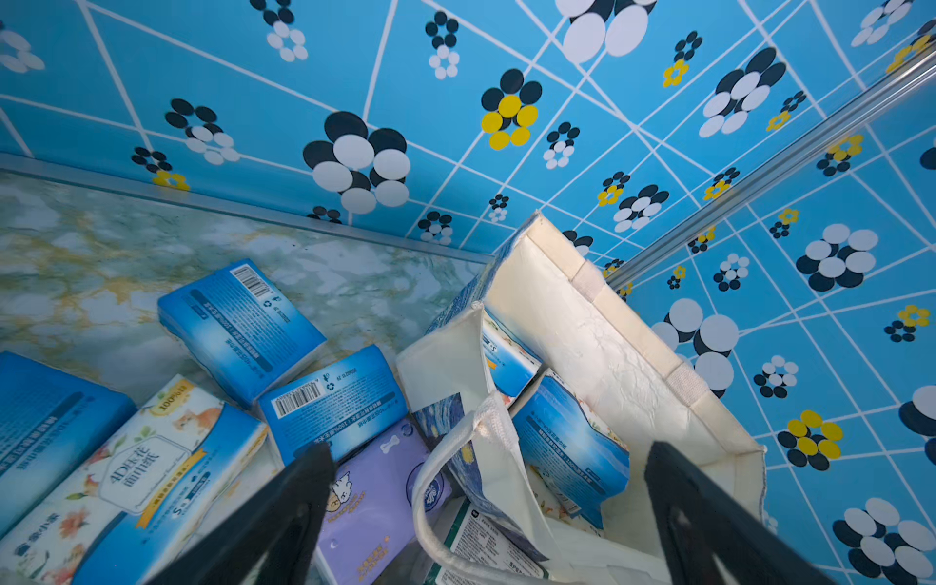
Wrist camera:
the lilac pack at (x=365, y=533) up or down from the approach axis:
down
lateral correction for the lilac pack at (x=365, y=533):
left
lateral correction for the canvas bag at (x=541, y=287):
right
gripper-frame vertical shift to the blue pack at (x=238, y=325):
down 0.111 m
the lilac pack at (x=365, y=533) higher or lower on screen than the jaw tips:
lower
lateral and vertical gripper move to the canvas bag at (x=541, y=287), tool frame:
right 0.070 m, down 0.102 m
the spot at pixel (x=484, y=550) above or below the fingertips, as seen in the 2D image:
below
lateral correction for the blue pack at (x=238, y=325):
left
